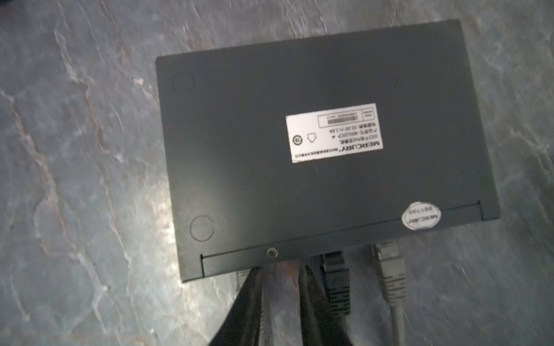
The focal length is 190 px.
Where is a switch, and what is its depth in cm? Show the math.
Location: (299, 185)
Edges: (167, 170), (479, 110)
Size in the image = √((479 − 167)² + (170 − 110)²) = 318 px
True size ≈ 16.2 cm
Distance from the camera = focal length × true size ÷ size in the image = 190 × 16.2 ÷ 318 = 9.7 cm
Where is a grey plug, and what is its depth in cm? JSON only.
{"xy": [389, 275], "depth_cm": 10.3}
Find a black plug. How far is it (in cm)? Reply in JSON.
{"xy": [335, 278], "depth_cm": 9.8}
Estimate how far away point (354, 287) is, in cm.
11.4
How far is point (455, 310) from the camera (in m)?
0.117
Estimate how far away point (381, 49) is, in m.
0.103
